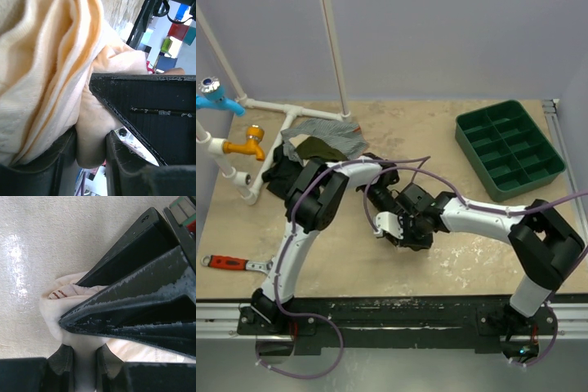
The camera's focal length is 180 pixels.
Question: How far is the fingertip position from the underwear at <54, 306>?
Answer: ~5cm

